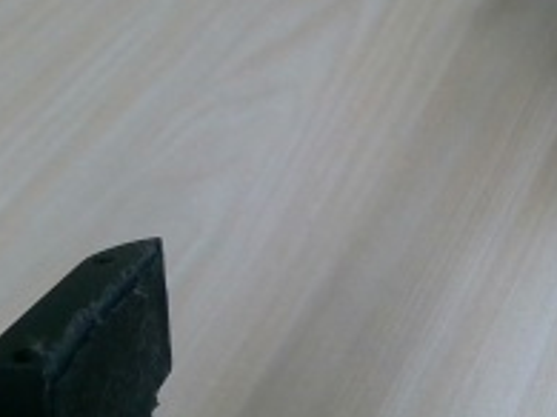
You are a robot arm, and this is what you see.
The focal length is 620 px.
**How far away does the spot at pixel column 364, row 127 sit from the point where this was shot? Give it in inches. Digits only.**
9.6

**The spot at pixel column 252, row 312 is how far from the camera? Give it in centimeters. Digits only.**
21.0

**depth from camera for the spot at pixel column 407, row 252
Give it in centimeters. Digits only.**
22.1

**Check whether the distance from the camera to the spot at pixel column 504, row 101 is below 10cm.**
No.

